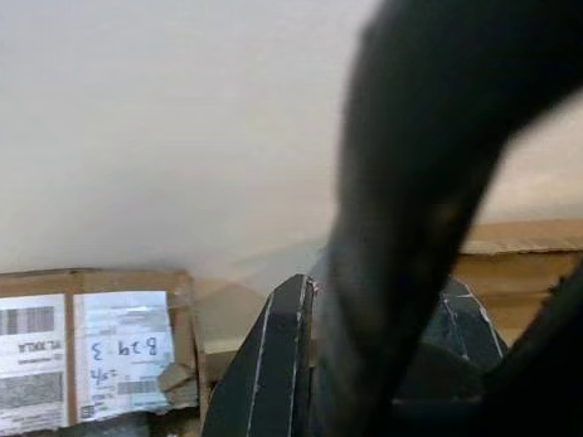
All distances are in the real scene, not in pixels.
straight-line distance pixel (x=113, y=5) to pixel (x=84, y=379) = 14 inches
Euclidean pixel (x=249, y=406)–pixel (x=111, y=147) = 15 inches
pixel (x=146, y=359) to pixel (x=93, y=365) dist = 2 inches
